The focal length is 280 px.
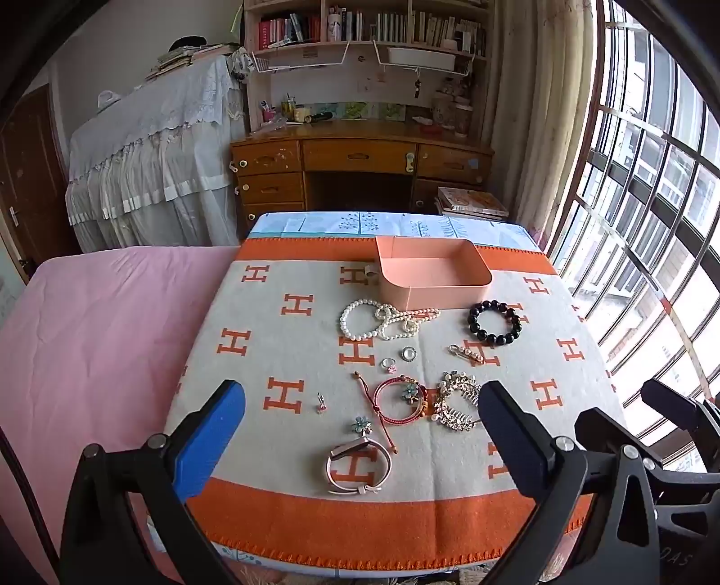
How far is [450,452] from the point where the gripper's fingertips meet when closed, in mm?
208

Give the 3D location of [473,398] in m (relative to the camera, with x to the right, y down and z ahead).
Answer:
(0.140, 0.114, 0.304)

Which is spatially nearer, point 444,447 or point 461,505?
point 461,505

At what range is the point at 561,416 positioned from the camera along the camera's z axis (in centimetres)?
27.4

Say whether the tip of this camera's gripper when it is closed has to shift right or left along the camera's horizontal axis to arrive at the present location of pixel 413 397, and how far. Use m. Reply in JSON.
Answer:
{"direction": "right", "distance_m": 0.065}

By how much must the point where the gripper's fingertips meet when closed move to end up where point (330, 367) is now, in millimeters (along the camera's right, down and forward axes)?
(-34, 43, 209)

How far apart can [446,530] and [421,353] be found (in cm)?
22.4

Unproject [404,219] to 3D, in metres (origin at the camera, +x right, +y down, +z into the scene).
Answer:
(0.106, -0.195, 0.603)

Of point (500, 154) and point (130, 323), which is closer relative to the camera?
point (130, 323)

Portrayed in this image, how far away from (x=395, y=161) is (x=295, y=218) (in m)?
0.687

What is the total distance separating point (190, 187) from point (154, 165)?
0.270 m

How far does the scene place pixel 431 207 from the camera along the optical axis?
118.5cm

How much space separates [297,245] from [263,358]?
0.258 m

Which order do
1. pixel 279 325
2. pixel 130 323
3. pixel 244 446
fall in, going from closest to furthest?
pixel 244 446 < pixel 279 325 < pixel 130 323

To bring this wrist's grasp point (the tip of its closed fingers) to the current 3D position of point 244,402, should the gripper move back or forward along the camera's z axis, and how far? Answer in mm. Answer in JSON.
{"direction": "back", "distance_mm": 23}

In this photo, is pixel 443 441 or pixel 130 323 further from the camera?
pixel 130 323

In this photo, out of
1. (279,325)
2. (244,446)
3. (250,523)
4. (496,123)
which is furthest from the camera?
(496,123)

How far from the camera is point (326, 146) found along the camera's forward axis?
3.398ft

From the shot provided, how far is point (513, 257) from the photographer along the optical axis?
20.11 inches

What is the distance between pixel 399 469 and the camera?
0.824 feet

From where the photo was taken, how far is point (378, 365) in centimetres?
34.3

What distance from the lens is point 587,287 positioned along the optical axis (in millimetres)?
891

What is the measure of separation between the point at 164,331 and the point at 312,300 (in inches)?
15.67

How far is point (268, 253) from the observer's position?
1.659ft

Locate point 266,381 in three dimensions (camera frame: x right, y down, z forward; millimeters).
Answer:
(-115, 95, 324)

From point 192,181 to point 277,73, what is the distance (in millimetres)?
828

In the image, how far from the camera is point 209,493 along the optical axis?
217mm
